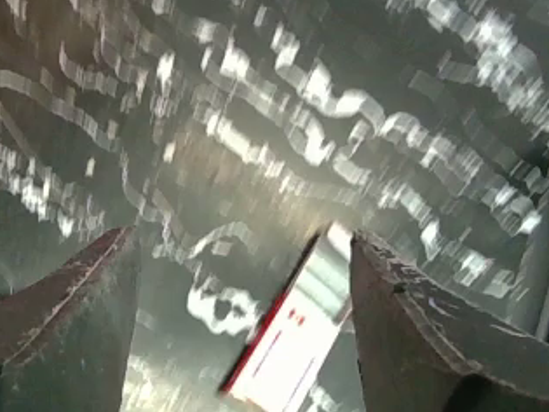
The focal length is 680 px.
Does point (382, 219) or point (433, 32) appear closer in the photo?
point (382, 219)

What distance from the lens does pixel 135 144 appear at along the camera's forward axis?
1.312 feet

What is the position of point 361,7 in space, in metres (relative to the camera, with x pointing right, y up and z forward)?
(0.066, 0.150, 0.510)

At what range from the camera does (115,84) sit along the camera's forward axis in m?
0.405

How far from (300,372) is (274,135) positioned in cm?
15.0

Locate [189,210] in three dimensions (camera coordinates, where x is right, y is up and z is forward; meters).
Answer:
(-0.051, -0.002, 0.403)

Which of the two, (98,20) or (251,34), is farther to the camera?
(251,34)

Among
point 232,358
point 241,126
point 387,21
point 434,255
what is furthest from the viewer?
point 387,21

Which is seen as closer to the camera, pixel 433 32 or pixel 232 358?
pixel 232 358

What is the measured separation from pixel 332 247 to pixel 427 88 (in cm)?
16.2

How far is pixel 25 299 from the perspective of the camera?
0.101 meters

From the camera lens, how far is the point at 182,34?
1.429ft

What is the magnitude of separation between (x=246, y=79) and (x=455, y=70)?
184 mm

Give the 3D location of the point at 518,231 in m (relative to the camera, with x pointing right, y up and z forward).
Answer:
(0.180, -0.018, 0.512)

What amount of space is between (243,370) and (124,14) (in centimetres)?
22.9

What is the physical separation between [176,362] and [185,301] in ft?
0.111

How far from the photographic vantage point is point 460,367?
0.260ft

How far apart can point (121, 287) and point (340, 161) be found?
341 mm

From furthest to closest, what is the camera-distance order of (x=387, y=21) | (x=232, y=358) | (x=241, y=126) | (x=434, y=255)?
(x=387, y=21) → (x=434, y=255) → (x=241, y=126) → (x=232, y=358)

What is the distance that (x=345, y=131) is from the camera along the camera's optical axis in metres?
0.469

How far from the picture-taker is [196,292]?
39.1cm

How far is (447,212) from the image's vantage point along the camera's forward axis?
0.487 m

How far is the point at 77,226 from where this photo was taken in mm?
372
